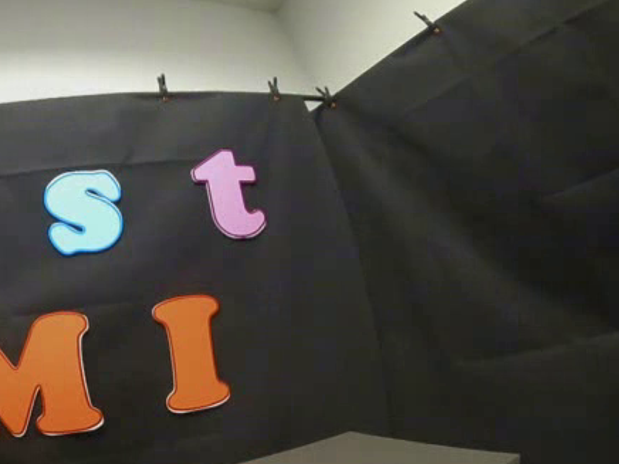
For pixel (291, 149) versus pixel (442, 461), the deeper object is pixel (291, 149).
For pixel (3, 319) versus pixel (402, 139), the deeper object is pixel (402, 139).
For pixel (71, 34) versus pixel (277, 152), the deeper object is pixel (71, 34).
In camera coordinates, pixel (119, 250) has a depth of 1.10 m.
